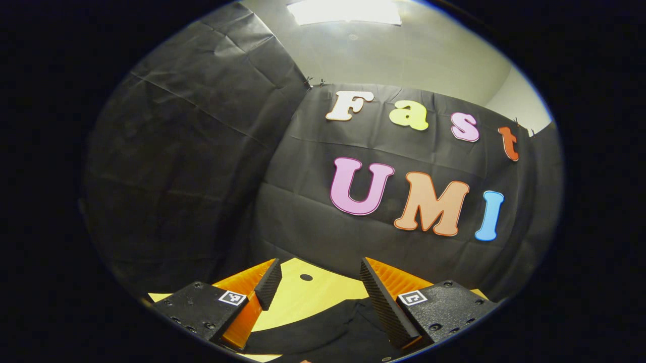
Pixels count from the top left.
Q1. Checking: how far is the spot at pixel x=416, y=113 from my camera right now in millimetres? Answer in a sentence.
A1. From where the picture was taken, the spot at pixel x=416, y=113 is about 740 mm away.

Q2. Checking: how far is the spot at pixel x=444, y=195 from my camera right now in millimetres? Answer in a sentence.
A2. From where the picture was taken, the spot at pixel x=444, y=195 is about 570 mm away.

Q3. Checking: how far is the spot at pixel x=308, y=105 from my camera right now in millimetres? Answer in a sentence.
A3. From where the picture was taken, the spot at pixel x=308, y=105 is about 1084 mm away.

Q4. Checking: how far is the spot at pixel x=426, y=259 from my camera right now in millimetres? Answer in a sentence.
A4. From where the picture was taken, the spot at pixel x=426, y=259 is about 517 mm away.

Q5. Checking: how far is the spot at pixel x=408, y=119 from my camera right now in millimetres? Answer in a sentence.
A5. From where the picture was taken, the spot at pixel x=408, y=119 is about 751 mm away.

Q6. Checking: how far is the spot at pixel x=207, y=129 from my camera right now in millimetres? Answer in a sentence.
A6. From where the picture was taken, the spot at pixel x=207, y=129 is about 507 mm away.

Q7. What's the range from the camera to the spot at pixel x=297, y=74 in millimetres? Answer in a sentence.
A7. The camera sees the spot at pixel x=297, y=74 at a depth of 942 mm.

